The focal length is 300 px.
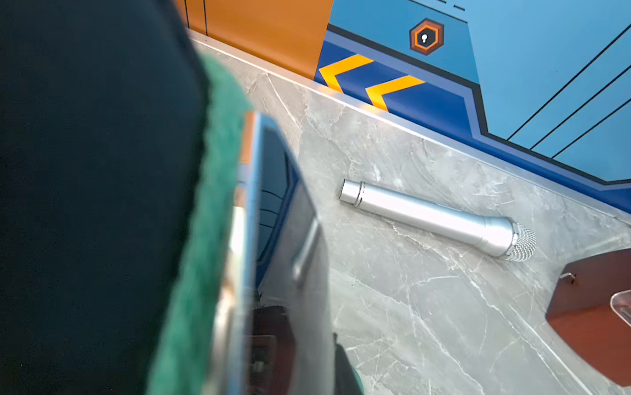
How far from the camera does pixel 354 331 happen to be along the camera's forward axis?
1.036 feet

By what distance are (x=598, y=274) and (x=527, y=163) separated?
0.20 m

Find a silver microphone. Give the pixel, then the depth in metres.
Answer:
(437, 219), 0.373 metres

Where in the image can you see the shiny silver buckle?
(277, 276)

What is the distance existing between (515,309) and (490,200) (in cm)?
14.1

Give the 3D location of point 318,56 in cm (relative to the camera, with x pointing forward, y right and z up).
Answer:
(48.2, 0.2, 21.1)

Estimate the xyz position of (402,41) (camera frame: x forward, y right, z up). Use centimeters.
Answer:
(42.8, 12.1, 20.5)

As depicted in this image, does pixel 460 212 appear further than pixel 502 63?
No

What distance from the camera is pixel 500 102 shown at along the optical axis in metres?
0.45

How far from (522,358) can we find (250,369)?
0.38 m

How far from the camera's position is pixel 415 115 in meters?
0.51

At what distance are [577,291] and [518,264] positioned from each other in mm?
59

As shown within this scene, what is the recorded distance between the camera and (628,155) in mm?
459

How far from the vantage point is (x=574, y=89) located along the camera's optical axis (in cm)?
41.4

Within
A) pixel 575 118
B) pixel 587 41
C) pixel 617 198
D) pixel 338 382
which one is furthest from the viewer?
pixel 617 198

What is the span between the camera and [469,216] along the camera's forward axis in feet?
1.23

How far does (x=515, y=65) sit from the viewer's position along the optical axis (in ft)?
1.35

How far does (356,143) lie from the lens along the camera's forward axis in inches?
17.43

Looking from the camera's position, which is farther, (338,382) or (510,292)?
(510,292)
